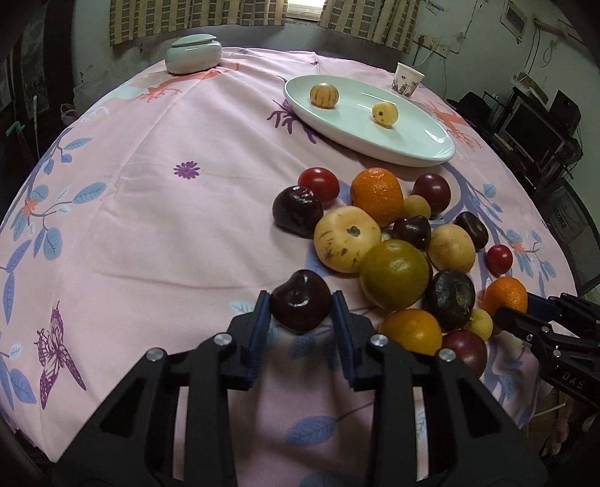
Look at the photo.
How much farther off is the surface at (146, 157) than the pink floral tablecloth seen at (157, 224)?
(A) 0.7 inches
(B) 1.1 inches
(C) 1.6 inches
C

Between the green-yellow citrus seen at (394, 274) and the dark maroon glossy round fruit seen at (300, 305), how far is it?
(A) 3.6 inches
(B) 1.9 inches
B

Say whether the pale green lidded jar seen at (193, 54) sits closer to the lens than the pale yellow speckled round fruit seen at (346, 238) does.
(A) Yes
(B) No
B

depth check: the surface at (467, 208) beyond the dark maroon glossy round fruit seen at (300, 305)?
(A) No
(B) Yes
B

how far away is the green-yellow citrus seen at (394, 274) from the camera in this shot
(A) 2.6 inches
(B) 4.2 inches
B

